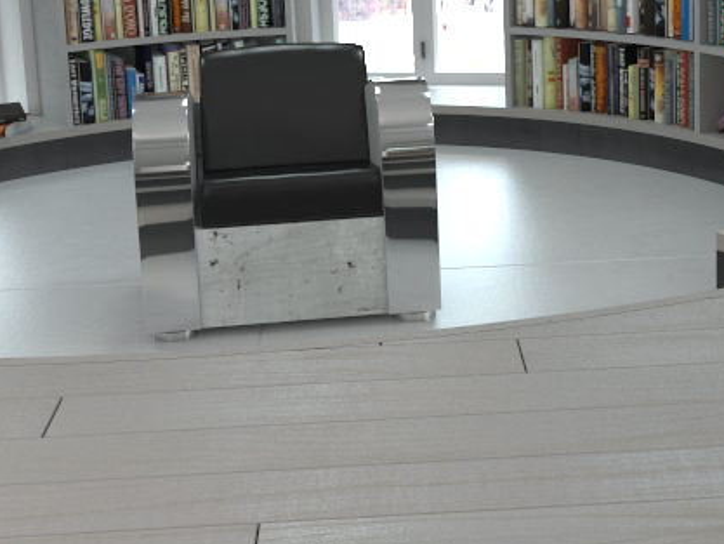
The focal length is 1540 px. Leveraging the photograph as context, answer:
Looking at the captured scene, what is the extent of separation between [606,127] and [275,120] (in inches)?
73.9

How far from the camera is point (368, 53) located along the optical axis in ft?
98.4

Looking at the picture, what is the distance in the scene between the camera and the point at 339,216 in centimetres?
426

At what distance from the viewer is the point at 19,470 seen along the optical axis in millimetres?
1872

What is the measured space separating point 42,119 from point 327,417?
478 centimetres

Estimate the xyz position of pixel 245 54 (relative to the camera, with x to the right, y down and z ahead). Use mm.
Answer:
(-356, -663, 4686)

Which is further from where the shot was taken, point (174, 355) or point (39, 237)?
point (39, 237)

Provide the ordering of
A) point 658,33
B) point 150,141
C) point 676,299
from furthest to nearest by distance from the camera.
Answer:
point 658,33, point 150,141, point 676,299

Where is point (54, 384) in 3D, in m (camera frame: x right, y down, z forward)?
(-0.41, 0.15, 2.13)

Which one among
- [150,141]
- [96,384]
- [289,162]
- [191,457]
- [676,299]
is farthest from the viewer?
[289,162]

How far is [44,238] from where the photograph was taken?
17.6 feet

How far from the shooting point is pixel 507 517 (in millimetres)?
1686

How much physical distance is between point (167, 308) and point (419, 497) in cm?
260

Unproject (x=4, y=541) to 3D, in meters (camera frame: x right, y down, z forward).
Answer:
(-0.38, 0.28, 1.70)

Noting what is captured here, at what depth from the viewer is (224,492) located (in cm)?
178

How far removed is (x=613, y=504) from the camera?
5.57 feet

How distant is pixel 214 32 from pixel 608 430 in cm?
476

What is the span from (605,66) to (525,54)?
37 cm

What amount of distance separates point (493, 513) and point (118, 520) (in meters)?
0.41

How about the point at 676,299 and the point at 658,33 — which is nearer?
the point at 676,299

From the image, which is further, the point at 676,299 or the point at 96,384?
the point at 676,299

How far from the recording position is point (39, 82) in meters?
6.53

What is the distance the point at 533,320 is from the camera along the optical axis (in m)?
2.27
